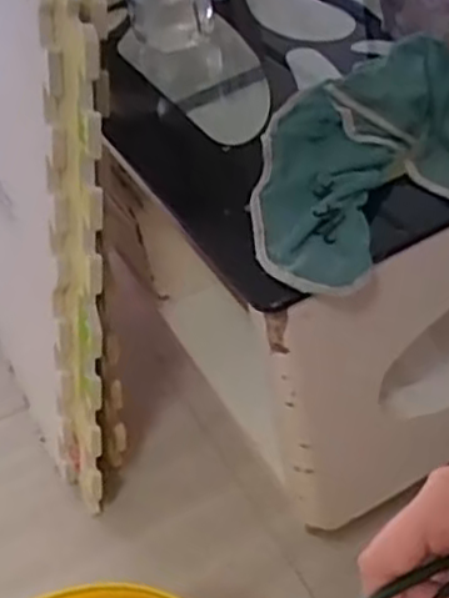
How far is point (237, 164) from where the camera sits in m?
0.683

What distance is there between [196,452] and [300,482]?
0.317 metres

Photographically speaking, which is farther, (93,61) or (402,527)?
(93,61)

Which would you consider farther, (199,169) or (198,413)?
(198,413)

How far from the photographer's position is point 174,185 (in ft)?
2.203

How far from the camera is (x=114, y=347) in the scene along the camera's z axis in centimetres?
87.1

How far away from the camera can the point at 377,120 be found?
653 millimetres

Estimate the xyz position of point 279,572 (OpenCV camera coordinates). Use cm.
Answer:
(5.8, 28.9, 86.9)

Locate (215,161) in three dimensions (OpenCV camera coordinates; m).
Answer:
(-0.007, -0.116, 0.700)

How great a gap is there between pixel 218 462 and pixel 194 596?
16.6 centimetres

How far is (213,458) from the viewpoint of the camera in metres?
0.999

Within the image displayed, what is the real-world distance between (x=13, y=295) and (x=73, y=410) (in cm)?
32.5

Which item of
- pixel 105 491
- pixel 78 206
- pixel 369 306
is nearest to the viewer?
pixel 369 306

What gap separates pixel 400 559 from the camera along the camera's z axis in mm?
328

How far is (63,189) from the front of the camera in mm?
768

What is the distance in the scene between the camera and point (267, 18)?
3.149 feet

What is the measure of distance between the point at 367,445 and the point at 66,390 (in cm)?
34.4

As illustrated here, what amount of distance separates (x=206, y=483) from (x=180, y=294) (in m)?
0.231

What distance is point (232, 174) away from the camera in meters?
0.676

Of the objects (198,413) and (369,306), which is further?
(198,413)

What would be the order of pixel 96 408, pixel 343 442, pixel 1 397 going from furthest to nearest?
pixel 1 397 → pixel 96 408 → pixel 343 442

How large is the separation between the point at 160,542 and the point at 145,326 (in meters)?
0.285

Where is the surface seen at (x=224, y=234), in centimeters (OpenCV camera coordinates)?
(0.0, -4.9, 63.0)
